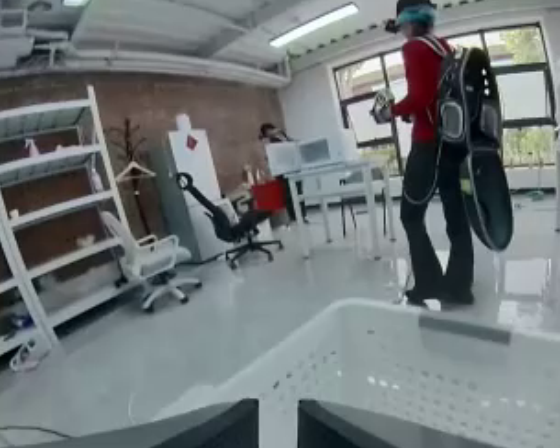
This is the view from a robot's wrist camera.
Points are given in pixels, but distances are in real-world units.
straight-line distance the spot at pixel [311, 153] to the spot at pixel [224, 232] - 1.18 meters
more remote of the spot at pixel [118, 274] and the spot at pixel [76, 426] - the spot at pixel [118, 274]
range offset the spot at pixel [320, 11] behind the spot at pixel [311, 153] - 1.02 meters
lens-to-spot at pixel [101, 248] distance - 2.32 meters
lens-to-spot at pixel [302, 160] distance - 2.46 meters
